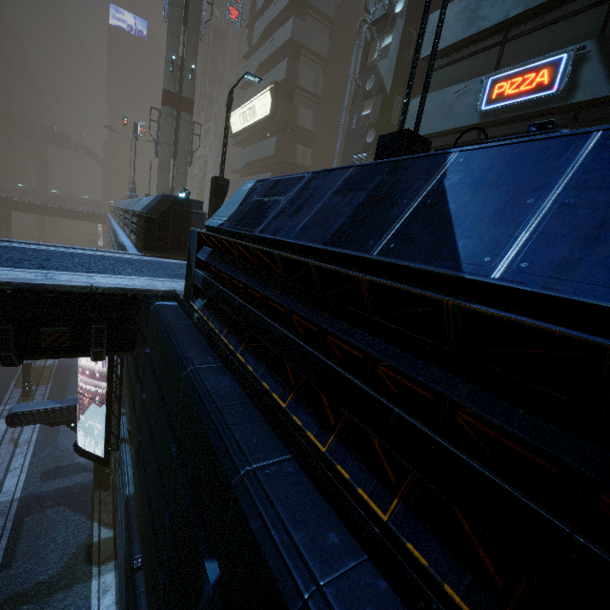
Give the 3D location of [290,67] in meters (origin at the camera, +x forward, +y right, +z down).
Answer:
(25.53, -1.24, -19.91)

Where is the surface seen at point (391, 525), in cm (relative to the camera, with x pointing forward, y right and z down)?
(141, 40, 102)

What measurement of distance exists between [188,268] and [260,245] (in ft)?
7.48

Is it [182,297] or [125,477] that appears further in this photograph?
[125,477]

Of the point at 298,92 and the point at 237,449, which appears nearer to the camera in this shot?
the point at 237,449

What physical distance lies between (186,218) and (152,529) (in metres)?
9.14

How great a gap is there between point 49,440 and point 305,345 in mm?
22197

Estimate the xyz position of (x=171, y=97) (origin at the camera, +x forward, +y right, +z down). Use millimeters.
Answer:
(22438, -9851, -15250)

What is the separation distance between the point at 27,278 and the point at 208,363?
352 centimetres

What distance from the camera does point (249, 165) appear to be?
32.4m

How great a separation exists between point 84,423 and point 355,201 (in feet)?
53.2

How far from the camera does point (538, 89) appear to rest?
871 cm

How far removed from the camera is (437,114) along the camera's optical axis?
37.6 ft

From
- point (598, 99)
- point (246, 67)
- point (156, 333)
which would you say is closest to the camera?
point (156, 333)

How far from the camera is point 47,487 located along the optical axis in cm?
1446

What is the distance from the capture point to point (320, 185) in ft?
9.15

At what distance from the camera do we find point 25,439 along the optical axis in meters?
17.0

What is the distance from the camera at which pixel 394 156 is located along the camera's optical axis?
4.44m

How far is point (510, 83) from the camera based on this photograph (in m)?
9.34

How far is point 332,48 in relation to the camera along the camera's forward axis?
88.6 feet

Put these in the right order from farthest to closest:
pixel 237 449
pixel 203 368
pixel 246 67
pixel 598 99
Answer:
1. pixel 246 67
2. pixel 598 99
3. pixel 203 368
4. pixel 237 449

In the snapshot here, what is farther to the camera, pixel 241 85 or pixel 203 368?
pixel 241 85

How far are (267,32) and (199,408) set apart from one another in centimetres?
3856
